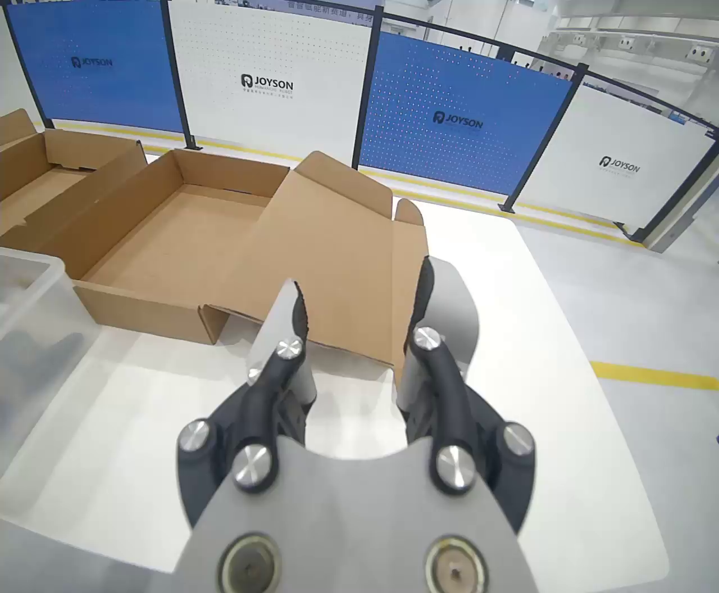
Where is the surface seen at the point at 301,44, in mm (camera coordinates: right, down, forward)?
(-401, -1706, 1816)

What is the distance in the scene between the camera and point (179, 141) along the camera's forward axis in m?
2.39

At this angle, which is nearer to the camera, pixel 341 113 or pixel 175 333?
pixel 175 333

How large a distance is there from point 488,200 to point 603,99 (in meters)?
1.07

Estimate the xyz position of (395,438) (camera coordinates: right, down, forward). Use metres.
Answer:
(0.036, 0.149, 0.259)

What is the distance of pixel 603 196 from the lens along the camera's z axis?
7.637 feet

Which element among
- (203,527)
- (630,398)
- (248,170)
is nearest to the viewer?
(203,527)

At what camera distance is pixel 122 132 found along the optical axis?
2323 mm

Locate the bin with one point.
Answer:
(33, 315)

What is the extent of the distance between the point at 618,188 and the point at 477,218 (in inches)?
108.25

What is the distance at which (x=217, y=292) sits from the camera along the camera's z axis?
0.891ft

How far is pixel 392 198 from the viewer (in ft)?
1.57

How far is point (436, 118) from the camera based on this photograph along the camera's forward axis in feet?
6.79

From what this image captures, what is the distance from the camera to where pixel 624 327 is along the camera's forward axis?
5.226 ft

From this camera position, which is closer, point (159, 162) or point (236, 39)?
point (159, 162)

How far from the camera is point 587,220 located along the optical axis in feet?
8.53

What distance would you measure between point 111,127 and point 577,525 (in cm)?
368.0

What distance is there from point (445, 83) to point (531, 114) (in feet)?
2.33
